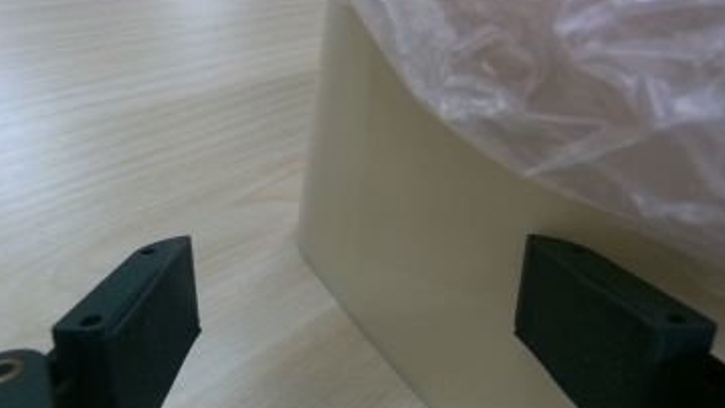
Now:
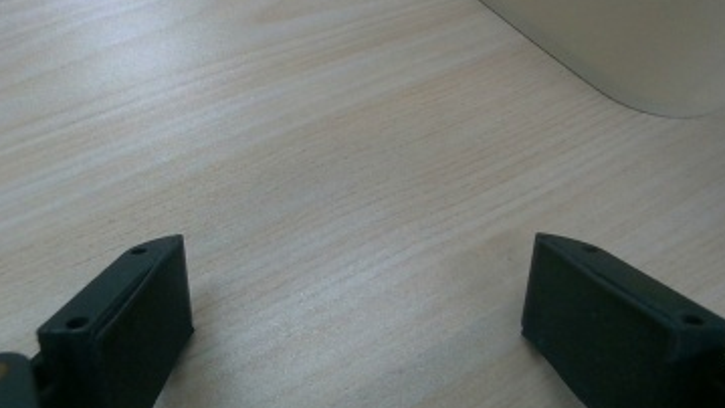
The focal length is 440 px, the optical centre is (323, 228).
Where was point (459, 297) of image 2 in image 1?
out of view
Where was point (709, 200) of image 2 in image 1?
out of view
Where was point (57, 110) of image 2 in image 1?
out of view
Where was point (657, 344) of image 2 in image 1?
on the gripper
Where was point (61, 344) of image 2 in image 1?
on the gripper
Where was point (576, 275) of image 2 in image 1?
on the gripper
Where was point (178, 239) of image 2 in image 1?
on the gripper
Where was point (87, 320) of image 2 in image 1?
on the gripper
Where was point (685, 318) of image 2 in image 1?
on the gripper
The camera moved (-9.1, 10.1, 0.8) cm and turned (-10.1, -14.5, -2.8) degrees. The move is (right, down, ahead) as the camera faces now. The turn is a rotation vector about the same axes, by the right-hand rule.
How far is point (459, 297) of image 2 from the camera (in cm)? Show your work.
Match in image 1: out of view, so can't triangulate
Depth ≈ 10.8 cm
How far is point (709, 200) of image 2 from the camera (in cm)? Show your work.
Match in image 1: out of view, so can't triangulate
Depth ≈ 12.2 cm
